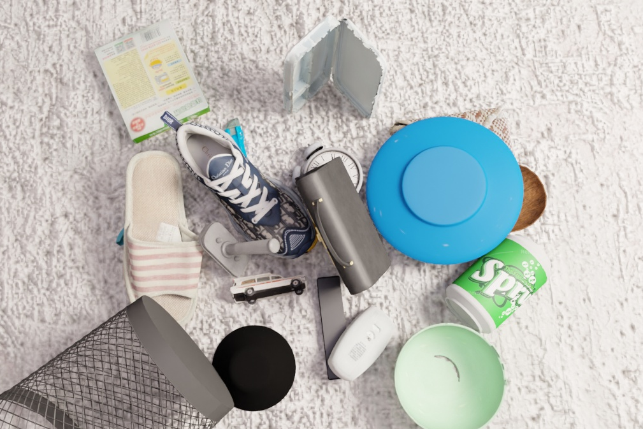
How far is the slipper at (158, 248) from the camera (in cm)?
84.3
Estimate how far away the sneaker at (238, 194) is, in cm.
83.0
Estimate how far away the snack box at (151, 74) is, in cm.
93.4
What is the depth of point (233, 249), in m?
0.800
